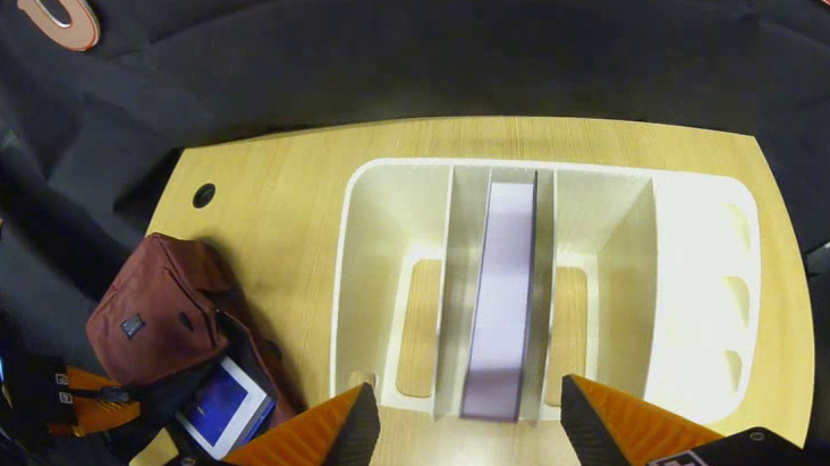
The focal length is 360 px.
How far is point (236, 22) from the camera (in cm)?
25.2
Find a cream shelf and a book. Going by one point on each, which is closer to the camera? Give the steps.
Cream shelf: at (697, 274), depth ≈ 23.2 cm
Book: at (502, 297), depth ≈ 18.1 cm
Comparison: 18.1 < 23.2
Answer: book
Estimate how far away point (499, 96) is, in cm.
41.0
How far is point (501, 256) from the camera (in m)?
0.191
